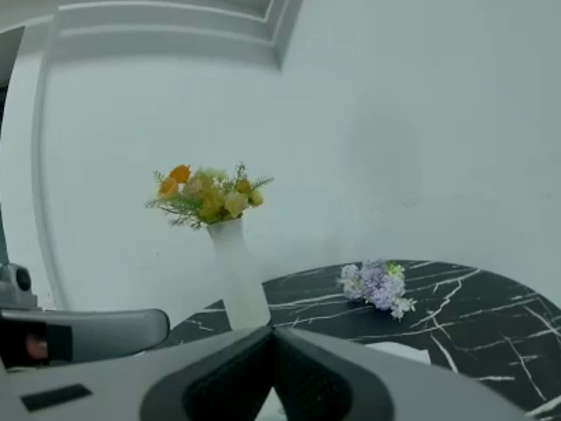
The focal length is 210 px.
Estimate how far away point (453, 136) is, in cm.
40.4
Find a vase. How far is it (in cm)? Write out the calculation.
Location: (243, 296)
Opposite edges: (221, 279), (255, 270)
Apparent size = √((255 - 221)² + (279 - 270)²) = 35 px
Physical size ≈ 7.3 cm
Distance from the camera = focal length · physical size / apparent size = 210 · 7.3 / 35 = 43.8 cm
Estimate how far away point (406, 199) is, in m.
0.555
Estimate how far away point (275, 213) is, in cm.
76.3
